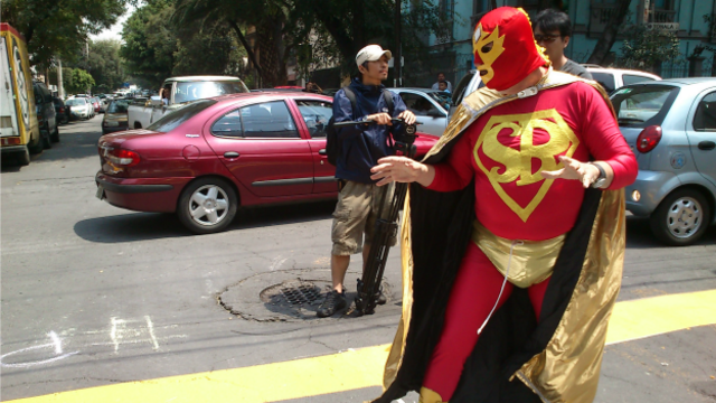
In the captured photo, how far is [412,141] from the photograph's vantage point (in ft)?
11.6

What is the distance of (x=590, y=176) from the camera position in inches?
73.7

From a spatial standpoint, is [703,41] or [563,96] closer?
[563,96]

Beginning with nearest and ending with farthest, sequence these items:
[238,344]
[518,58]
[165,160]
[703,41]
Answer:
[518,58] → [238,344] → [165,160] → [703,41]

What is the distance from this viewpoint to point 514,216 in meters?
2.21

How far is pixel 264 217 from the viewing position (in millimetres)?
7305

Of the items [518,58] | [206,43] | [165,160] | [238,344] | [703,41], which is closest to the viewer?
[518,58]

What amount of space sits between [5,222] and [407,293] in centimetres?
673

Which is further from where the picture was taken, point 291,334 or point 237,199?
point 237,199

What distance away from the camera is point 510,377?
226 cm

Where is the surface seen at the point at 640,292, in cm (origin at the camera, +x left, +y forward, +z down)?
(-227, 466, 73)

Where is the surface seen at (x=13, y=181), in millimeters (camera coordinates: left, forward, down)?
(6368, 10711, -362)

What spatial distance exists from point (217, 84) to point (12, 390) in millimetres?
10096

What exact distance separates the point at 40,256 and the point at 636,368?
17.5ft

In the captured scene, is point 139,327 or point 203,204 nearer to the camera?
point 139,327

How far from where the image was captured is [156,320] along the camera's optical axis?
418 cm

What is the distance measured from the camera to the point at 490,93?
231cm

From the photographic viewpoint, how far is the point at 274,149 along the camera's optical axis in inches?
261

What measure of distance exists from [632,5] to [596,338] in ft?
76.6

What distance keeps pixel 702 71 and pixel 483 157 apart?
23.9m

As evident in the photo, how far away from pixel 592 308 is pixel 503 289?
0.33 metres

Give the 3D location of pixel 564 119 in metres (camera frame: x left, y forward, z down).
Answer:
(-0.76, 2.13, -0.30)

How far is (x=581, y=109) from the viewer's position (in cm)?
212
